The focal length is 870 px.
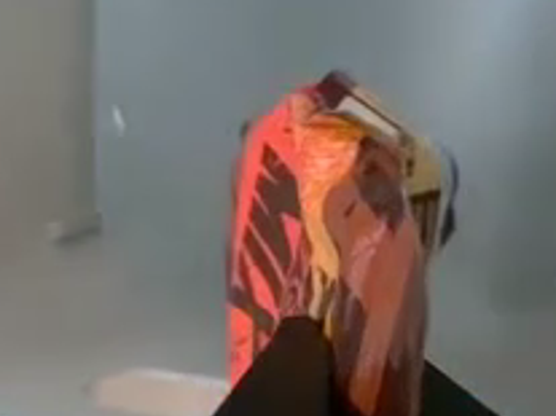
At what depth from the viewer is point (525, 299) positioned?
0.205 meters

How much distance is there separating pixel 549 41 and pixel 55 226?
123 mm

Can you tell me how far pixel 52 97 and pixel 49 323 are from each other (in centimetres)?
5.3

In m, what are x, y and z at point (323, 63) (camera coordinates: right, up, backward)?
(0.011, 0.035, -0.212)

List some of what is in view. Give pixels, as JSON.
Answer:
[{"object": "small orange-and-red foil snack packet", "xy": [331, 256]}]

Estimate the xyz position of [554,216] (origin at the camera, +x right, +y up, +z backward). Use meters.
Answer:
(0.063, -0.002, -0.201)

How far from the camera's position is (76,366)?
0.201 meters

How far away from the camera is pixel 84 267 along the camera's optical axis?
218 mm

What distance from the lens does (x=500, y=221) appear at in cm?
20.5

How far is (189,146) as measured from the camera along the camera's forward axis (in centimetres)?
22.5

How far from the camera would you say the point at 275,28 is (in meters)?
0.214

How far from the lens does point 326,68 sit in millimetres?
212

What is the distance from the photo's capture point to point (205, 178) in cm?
22.6
